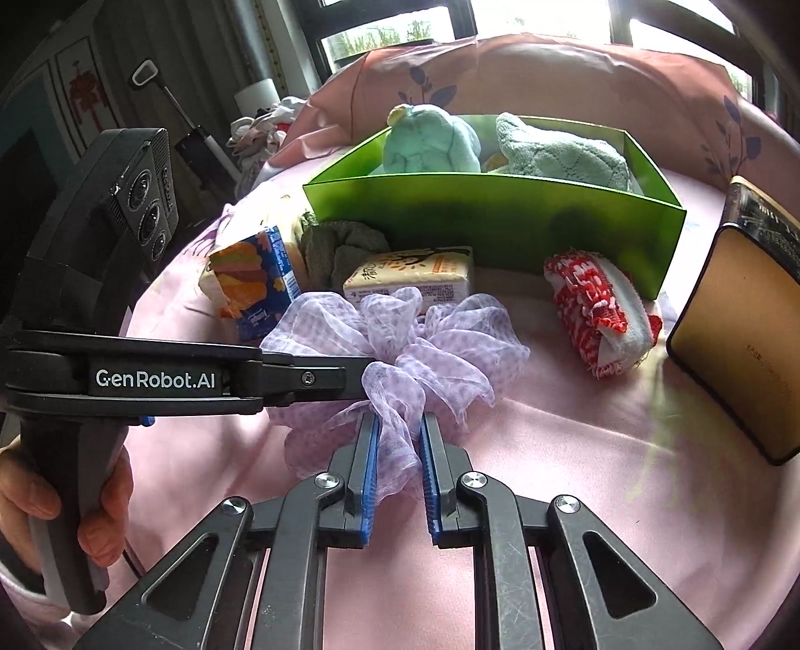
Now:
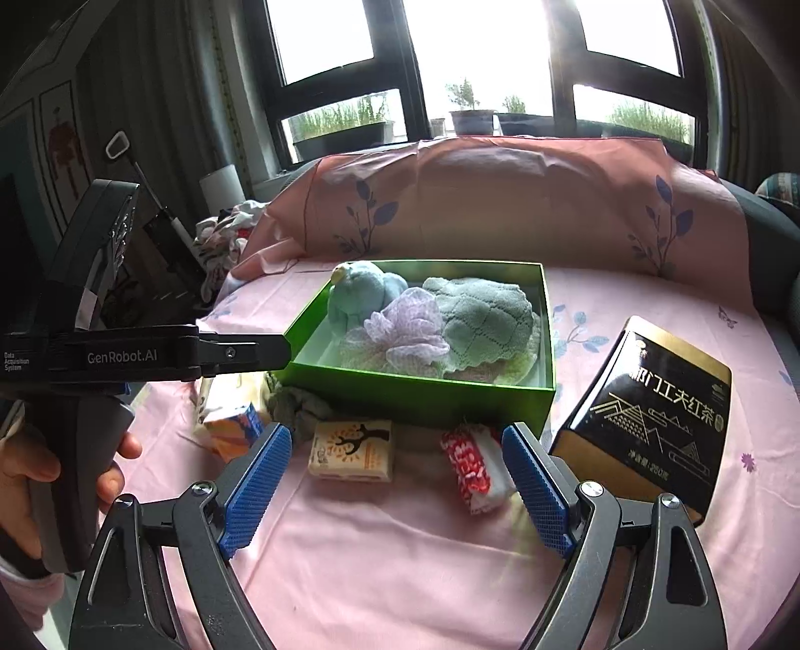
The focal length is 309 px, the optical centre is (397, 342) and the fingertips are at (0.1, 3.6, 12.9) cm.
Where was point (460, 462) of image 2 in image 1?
[583, 286]
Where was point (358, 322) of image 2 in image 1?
[421, 162]
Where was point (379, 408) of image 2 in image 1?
[453, 238]
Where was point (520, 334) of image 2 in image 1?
[617, 183]
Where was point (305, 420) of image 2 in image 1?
[349, 255]
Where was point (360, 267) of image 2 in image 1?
[424, 107]
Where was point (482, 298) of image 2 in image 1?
[571, 140]
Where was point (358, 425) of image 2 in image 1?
[425, 249]
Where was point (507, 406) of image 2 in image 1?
[632, 229]
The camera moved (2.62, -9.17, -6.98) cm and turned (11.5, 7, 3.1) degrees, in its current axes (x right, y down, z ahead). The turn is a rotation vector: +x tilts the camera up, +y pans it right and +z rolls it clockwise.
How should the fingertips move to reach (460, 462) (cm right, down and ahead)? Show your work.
Match in image 1: (583, 286)
Lens distortion: too large to triangulate
Depth ≈ 20.9 cm
Right of the camera ≈ 4.5 cm
Down from the camera ≈ 8.8 cm
Offset = (right, down, depth) - fingertips = (4.5, 8.8, 20.9) - (0.1, 3.6, 12.9) = (4.4, 5.2, 8.0) cm
Between the fingers? no
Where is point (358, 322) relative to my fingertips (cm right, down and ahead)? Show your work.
Match in image 1: (421, 162)
Lens distortion: too large to triangulate
Depth ≈ 35.1 cm
Right of the camera = (x - centre x) * depth / focal length = (358 - 397) * 35.1 / 309 = -4.4 cm
Down from the camera = (y - centre y) * depth / focal length = (322 - 342) * 35.1 / 309 = -2.3 cm
Offset = (right, down, depth) - fingertips = (-4.4, -2.3, 35.1) - (0.1, 3.6, 12.9) = (-4.5, -5.9, 22.2) cm
Between the fingers? no
